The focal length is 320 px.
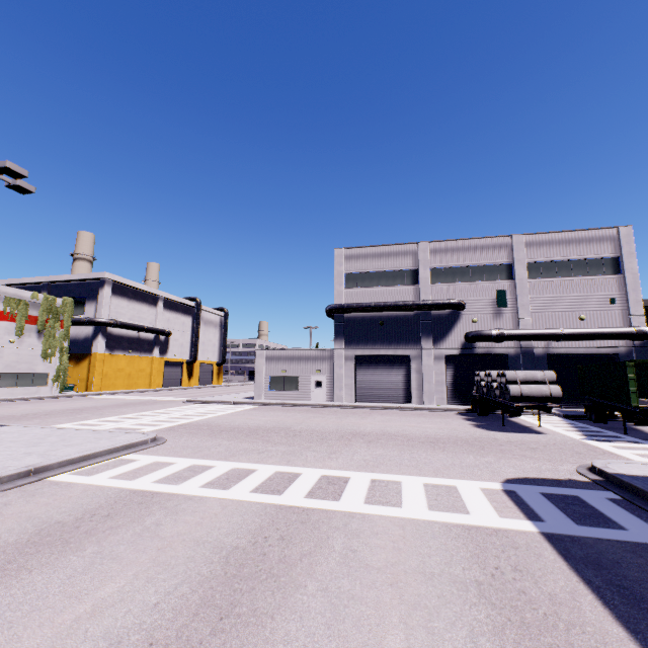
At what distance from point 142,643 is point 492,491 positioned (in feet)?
25.6

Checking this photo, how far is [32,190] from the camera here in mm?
12914

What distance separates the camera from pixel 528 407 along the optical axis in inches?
745

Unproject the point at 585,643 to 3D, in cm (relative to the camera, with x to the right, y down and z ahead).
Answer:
(287, 350, 355)

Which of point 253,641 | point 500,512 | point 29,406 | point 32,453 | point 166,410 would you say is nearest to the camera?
point 253,641

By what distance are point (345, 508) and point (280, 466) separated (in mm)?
3680

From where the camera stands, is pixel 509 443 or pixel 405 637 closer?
pixel 405 637

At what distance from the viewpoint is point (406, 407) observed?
26.4 m

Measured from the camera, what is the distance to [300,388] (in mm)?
31219

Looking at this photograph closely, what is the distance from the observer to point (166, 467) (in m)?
9.96

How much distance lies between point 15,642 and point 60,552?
1992 mm

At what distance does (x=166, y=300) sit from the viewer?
55406mm

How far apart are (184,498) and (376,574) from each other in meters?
4.87

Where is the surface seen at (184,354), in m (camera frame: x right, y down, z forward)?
(-25.66, 5.69, 59.72)

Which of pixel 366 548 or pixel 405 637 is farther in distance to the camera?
pixel 366 548

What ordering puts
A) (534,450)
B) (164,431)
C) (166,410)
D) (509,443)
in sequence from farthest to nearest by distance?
(166,410) > (164,431) > (509,443) > (534,450)

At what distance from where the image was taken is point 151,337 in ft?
170

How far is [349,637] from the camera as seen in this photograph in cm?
360

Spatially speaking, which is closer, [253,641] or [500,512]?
[253,641]

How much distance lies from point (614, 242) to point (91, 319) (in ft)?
185

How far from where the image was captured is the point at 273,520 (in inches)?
253

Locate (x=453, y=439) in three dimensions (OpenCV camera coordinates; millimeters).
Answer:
(5808, 5216, 14578)

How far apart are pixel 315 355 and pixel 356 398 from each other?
18.4 feet
